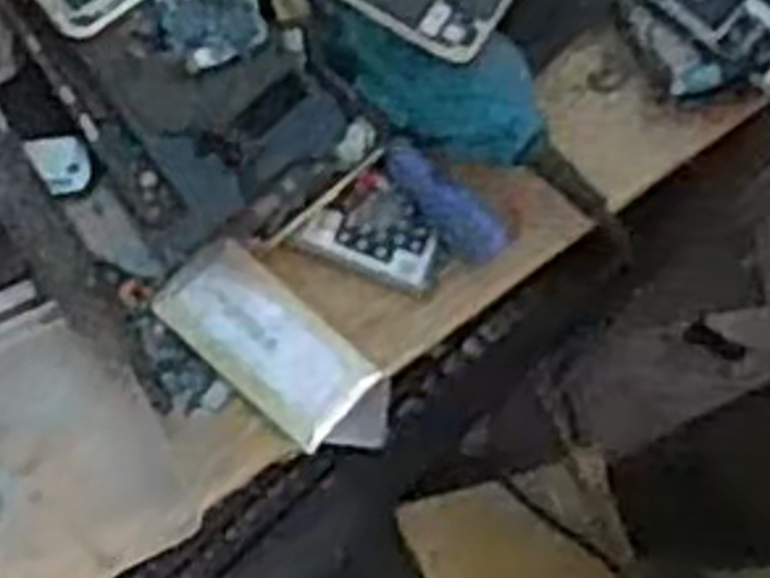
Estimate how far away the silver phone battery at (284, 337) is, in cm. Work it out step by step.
Edges: (183, 268), (377, 446)
Real size ≈ 10.6 cm
Size in pixels = √((377 - 183)² + (446 - 268)²) = 263 px
Focal length ≈ 1650 px
Depth = focal length · real size / size in pixels = 1650 · 10.6 / 263 = 66.5 cm
